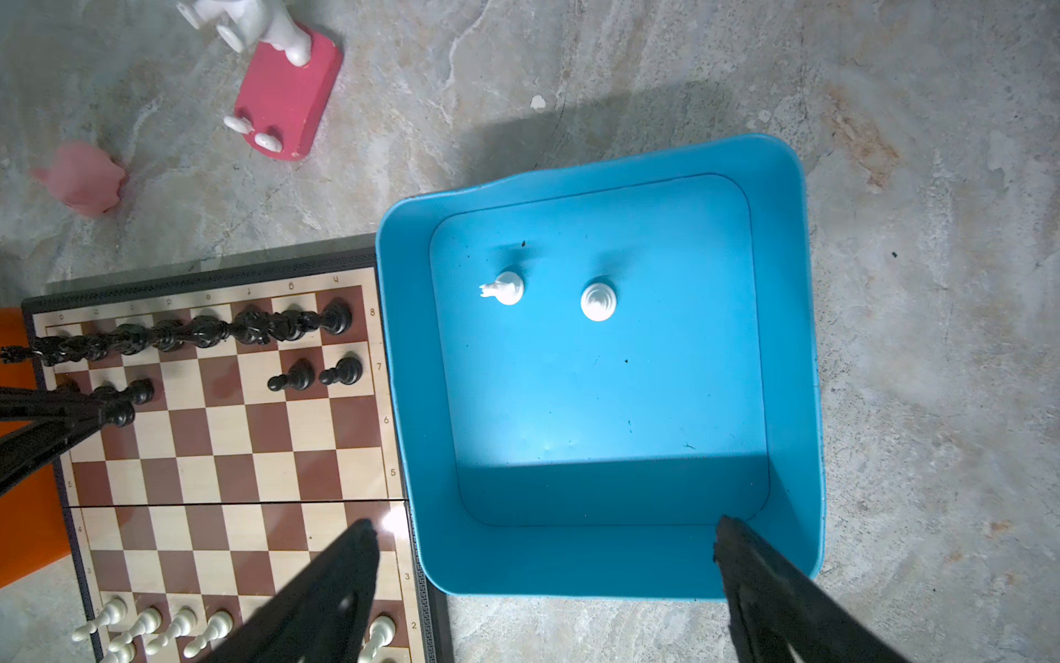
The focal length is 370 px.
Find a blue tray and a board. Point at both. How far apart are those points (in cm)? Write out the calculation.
Blue tray: at (587, 436), depth ~ 22.3 cm
Board: at (207, 495), depth ~ 25.4 cm
Gap in the image plane ~ 26.0 cm
Depth gap = 25.4 - 22.3 = 3.1 cm
Total distance = sqrt(gap in the image plane**2 + depth gap**2) = sqrt(26.0**2 + 3.1**2) = 26.2 cm
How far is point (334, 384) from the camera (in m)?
0.232
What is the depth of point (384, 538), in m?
0.235
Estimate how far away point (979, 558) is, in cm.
19.8
